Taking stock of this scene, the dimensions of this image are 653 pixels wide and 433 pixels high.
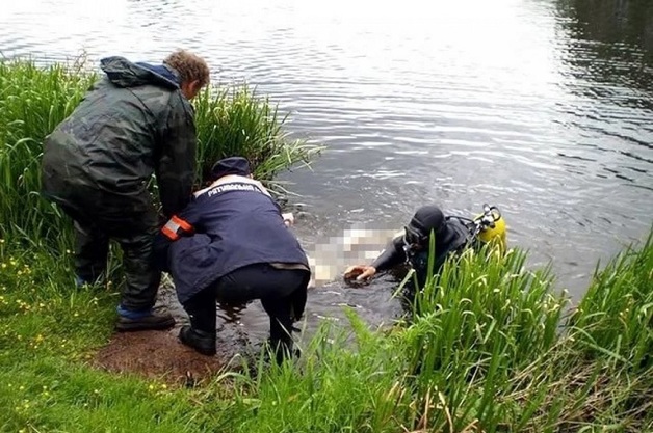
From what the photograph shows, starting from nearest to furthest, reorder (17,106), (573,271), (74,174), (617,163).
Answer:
(74,174), (17,106), (573,271), (617,163)

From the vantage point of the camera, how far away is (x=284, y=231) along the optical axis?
456cm

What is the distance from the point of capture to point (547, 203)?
30.2 feet

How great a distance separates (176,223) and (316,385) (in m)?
1.64

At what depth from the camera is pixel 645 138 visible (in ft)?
38.6

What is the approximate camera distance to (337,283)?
6742 millimetres

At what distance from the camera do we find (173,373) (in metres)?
4.68

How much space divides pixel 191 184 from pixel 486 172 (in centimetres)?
633

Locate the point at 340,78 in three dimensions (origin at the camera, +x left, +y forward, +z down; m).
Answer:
(-0.33, 15.96, -3.23)

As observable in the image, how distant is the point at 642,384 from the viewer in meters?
4.01

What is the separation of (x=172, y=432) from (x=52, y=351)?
127cm

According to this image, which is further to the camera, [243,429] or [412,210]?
[412,210]

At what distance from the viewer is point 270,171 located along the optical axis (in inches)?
355

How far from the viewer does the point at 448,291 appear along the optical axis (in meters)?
4.50

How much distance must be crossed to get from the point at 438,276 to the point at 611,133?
27.7 ft

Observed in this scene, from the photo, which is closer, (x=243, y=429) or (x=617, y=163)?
(x=243, y=429)

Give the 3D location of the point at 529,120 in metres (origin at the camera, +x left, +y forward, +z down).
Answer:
(-3.83, 12.88, -1.80)

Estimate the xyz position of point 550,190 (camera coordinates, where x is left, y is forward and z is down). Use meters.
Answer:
(-3.15, 9.62, -0.37)

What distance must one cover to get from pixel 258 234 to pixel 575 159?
780cm

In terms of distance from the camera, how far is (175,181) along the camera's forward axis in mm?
4773

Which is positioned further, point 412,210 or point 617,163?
point 617,163

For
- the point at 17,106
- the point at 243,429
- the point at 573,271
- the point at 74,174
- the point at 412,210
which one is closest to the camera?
the point at 243,429

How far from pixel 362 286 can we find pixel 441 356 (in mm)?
2700
